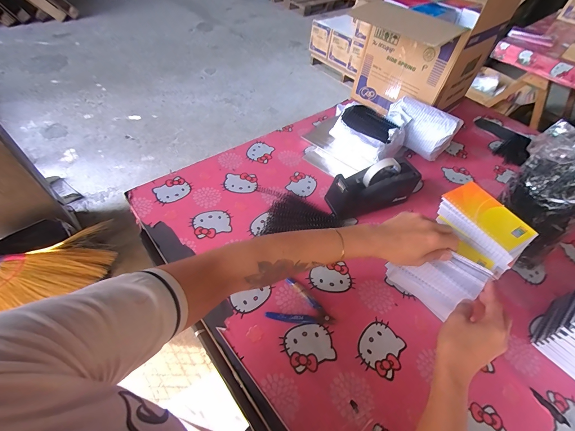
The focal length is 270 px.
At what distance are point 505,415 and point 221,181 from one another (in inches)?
27.24

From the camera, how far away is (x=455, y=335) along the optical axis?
0.36 m

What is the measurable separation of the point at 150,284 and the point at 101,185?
6.536 ft

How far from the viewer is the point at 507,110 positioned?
200.7 cm

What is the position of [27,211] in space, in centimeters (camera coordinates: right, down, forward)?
(-116.8, -1.7, 122.6)

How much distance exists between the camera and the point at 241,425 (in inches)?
20.81

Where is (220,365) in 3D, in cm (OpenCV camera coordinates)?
(-11.2, 25.2, 45.9)

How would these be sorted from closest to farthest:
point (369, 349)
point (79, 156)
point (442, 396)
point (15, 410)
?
point (15, 410)
point (442, 396)
point (369, 349)
point (79, 156)

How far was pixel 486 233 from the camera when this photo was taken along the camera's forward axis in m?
0.44

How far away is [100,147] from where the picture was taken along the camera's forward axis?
2.06 m

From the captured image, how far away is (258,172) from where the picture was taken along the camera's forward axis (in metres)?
0.73

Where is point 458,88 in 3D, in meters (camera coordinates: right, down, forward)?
(0.545, -0.407, 0.874)

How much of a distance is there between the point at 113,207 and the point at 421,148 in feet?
5.92

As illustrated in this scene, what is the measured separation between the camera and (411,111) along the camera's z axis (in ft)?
2.51

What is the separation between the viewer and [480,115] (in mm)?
1011

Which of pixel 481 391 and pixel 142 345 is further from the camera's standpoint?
pixel 481 391

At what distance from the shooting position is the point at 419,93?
821 millimetres

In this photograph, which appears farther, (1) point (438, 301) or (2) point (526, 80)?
(2) point (526, 80)

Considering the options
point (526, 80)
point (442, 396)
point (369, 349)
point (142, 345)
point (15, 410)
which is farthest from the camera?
point (526, 80)

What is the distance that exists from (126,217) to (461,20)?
6.054 ft

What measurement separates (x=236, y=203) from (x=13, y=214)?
1212 millimetres

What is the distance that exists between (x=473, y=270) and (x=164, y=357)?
1.30 meters

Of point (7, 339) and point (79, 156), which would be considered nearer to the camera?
point (7, 339)
